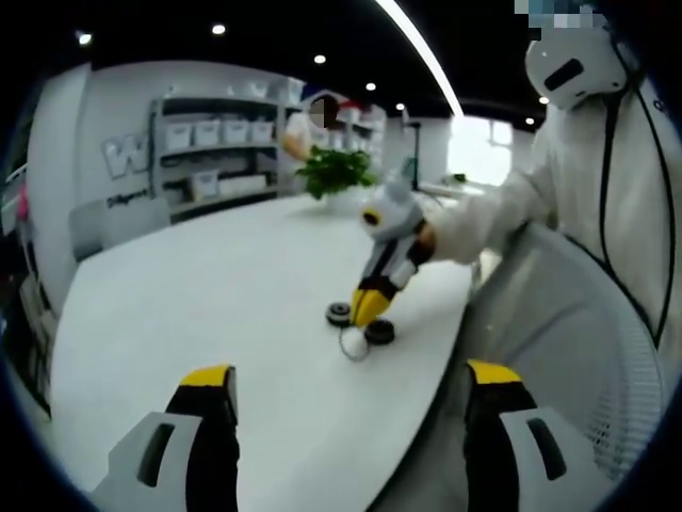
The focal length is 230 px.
Query: between the spot at <261, 430> and the spot at <272, 244> which is further from camera
Options: the spot at <272, 244> | the spot at <261, 430>
Result: the spot at <272, 244>
Query: From the spot at <443, 145>, how far is the spot at <189, 200>?
Options: 5.0 meters | 2.9 meters
Result: 5.0 meters
Query: depth check: the spot at <175, 259> vs the spot at <443, 145>, which is farther
Options: the spot at <175, 259> | the spot at <443, 145>
Result: the spot at <443, 145>
Query: Of the spot at <189, 200> and the spot at <523, 146>, which one is farther from the camera?
Options: the spot at <523, 146> | the spot at <189, 200>
Result: the spot at <523, 146>
Query: Depth of the spot at <465, 109> from the viewer?
Options: 2.3 meters | 6.0 meters | 3.7 meters
Result: 3.7 meters
